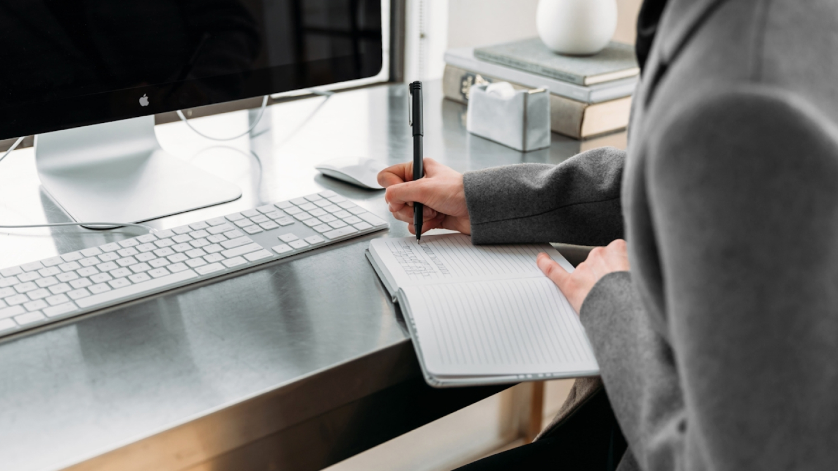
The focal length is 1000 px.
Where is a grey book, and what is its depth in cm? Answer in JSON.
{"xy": [563, 65], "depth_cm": 131.3}
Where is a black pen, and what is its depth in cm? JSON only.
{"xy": [417, 147], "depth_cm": 98.3}
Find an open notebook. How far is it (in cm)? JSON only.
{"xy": [483, 311], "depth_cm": 82.8}
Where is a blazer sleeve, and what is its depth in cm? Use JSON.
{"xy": [549, 201], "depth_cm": 95.4}
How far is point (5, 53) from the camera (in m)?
0.93
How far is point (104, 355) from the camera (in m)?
0.79
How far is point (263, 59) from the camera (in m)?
1.07
